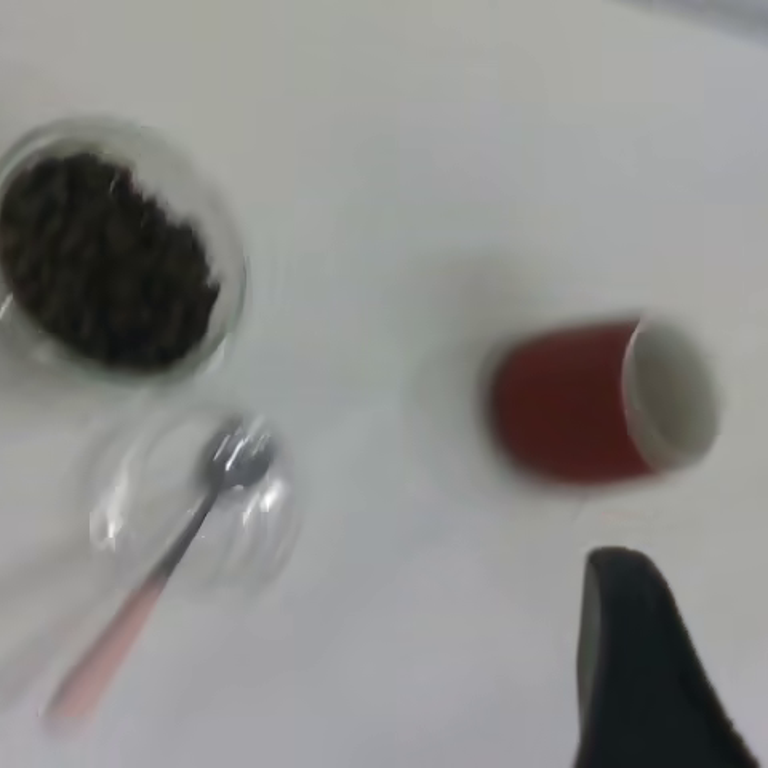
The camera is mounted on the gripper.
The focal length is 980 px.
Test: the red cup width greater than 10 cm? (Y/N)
N
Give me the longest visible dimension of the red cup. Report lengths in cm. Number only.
11.0
